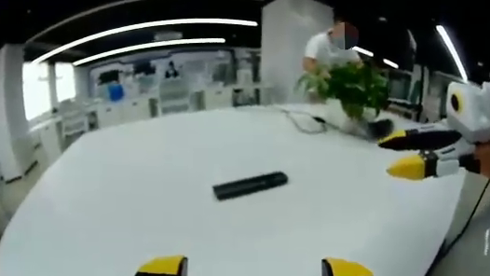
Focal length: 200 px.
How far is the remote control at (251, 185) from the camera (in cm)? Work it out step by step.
Actual size ≈ 15.0 cm
Opposite edges: (214, 194), (288, 177)
Size in the image = √((288 - 214)² + (194 - 177)²) = 76 px
Distance from the camera = focal length · actual size / size in the image = 200 · 15.0 / 76 = 39.5 cm
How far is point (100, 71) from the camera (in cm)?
294.1
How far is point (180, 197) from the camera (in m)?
0.345
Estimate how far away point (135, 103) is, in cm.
220.5
